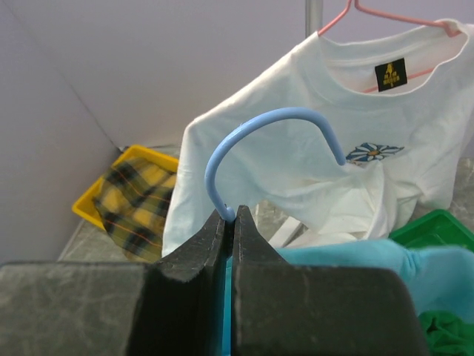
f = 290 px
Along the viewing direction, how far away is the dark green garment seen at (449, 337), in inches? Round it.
16

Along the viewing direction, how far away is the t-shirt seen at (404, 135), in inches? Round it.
18

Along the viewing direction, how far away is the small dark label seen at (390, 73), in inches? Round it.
14

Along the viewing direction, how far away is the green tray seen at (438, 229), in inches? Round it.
22

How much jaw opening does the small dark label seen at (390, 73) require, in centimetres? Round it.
4

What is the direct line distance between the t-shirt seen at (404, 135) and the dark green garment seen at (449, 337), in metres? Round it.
0.29

